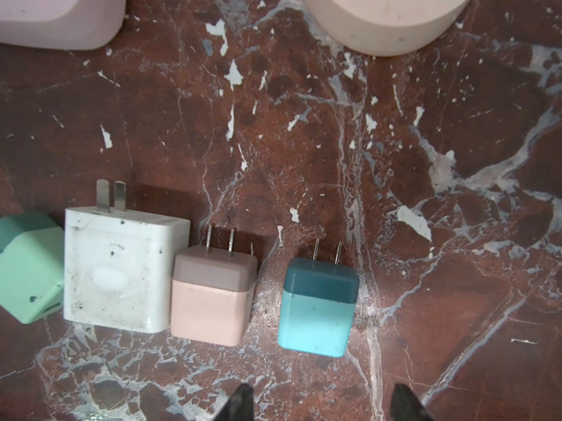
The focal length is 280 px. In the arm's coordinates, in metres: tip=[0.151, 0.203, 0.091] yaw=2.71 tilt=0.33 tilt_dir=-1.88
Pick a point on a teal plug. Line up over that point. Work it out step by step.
Teal plug: pixel (13, 263)
Where the gripper would land: (320, 321)
Offset right in the picture ≈ -0.163 m
Offset up in the picture ≈ 0.031 m
Picture right, in the arm's axes = (cos(yaw), sin(yaw)) = (cos(2.71), sin(2.71)) = (-0.908, 0.418)
Picture up, in the arm's axes = (-sin(yaw), cos(yaw)) = (-0.418, -0.908)
Move = offset right × picture right + offset up × picture up = -0.163 × (-0.908, 0.418) + 0.031 × (-0.418, -0.908) = (0.135, -0.096) m
Goal = tip + move = (0.151, 0.203) + (0.135, -0.096) = (0.286, 0.107) m
Distance to move = √(0.135² + (-0.096)²) = 0.166 m
Lined up already (within 0.02 m)? 0.166 ≥ 0.02, so no
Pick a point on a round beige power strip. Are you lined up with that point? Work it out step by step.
Round beige power strip: pixel (380, 22)
Where the gripper would land: (320, 321)
Offset right in the picture ≈ 0.028 m
Offset up in the picture ≈ 0.138 m
Picture right, in the arm's axes = (cos(yaw), sin(yaw)) = (cos(2.71), sin(2.71)) = (-0.908, 0.418)
Picture up, in the arm's axes = (-sin(yaw), cos(yaw)) = (-0.418, -0.908)
Move = offset right × picture right + offset up × picture up = 0.028 × (-0.908, 0.418) + 0.138 × (-0.418, -0.908) = (-0.083, -0.114) m
Goal = tip + move = (0.151, 0.203) + (-0.083, -0.114) = (0.068, 0.089) m
Distance to move = √((-0.083)² + (-0.114)²) = 0.141 m
Lined up (within 0.02 m)? 0.141 ≥ 0.02, so no
